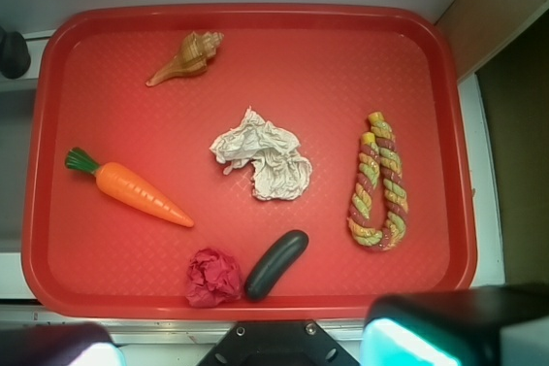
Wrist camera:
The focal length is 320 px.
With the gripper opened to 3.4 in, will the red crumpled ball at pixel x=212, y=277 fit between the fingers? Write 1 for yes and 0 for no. 1
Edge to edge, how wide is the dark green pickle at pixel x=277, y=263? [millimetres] Best guess: 23 mm.
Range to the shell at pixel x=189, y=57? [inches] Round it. It's about 12 in away.
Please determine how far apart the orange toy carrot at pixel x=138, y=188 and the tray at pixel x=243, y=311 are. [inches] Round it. 5 in or so.
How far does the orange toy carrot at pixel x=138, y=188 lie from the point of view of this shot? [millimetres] Looks like 275 mm.
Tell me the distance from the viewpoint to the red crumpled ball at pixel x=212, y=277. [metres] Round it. Depth: 0.24 m.
